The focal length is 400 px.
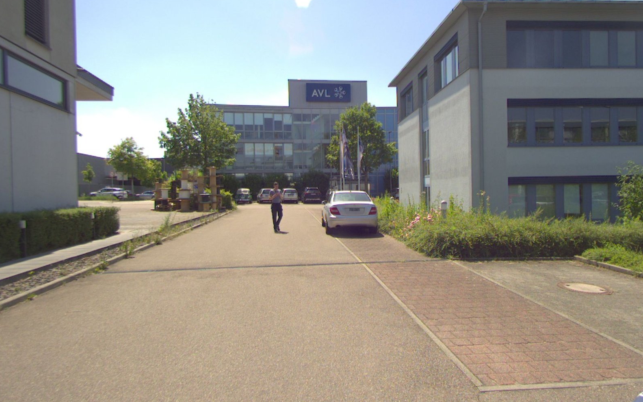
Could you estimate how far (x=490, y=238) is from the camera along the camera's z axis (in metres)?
8.80

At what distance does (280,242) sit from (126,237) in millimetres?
4335

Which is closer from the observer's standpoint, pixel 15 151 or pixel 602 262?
pixel 602 262

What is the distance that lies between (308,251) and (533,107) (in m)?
12.9

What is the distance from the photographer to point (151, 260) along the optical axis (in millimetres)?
9016

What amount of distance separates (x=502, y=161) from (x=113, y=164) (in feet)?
136

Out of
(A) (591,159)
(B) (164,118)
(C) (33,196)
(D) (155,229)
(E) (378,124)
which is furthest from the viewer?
(E) (378,124)

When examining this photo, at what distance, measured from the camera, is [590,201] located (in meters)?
17.1

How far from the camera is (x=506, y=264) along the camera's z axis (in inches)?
314

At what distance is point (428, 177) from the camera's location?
23.4 m

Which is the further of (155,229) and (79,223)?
(155,229)

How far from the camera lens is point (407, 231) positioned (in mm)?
11062

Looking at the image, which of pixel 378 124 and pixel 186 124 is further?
pixel 378 124

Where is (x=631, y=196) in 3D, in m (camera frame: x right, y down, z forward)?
(8.88, -0.12, 11.41)

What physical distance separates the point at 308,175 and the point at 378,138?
31.2 feet

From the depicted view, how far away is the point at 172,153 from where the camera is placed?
38.4m

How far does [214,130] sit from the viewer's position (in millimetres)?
38056

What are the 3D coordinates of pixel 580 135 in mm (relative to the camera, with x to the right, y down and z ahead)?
(11163, -2695, 17136)

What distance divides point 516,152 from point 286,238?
10.8 m

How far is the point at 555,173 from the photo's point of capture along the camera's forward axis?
1687 centimetres

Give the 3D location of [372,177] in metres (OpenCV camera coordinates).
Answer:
(6.37, -2.83, 50.09)

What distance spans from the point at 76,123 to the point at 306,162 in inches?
1667

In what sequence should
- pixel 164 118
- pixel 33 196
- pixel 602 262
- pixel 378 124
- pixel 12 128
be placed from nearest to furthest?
pixel 602 262
pixel 12 128
pixel 33 196
pixel 164 118
pixel 378 124
